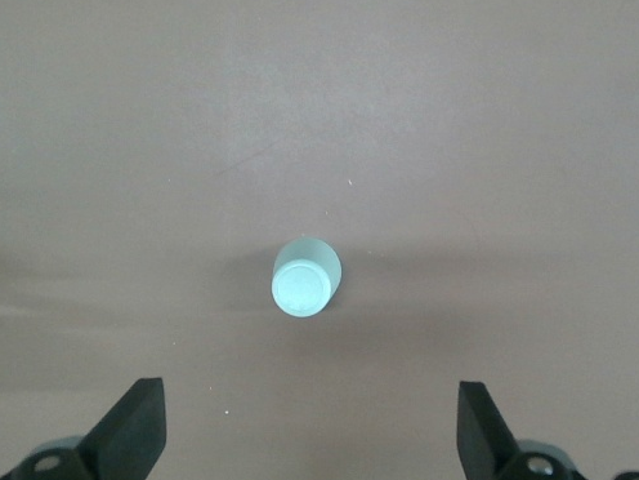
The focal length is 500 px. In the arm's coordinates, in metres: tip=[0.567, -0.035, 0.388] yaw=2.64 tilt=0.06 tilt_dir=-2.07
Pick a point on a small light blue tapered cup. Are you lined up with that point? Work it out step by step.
Small light blue tapered cup: at (308, 265)
Going straight down, the gripper lands at: (337, 246)
Error right in the picture: about -0.026 m
Error up in the picture: about -0.007 m
Picture right, in the arm's axes = (cos(yaw), sin(yaw)) = (cos(2.64), sin(2.64)) = (-0.877, 0.481)
Picture up, in the arm's axes = (-sin(yaw), cos(yaw)) = (-0.481, -0.877)
Move = error right * picture right + error up * picture up = -0.026 * (-0.877, 0.481) + (-0.007) * (-0.481, -0.877) = (0.026, -0.006) m
Goal = tip + move = (0.567, -0.035) + (0.026, -0.006) = (0.593, -0.041) m
Distance to move = sqrt(0.026^2 + (-0.006)^2) = 0.027 m
Lined up (within 0.02 m)? 0.027 >= 0.02, so no
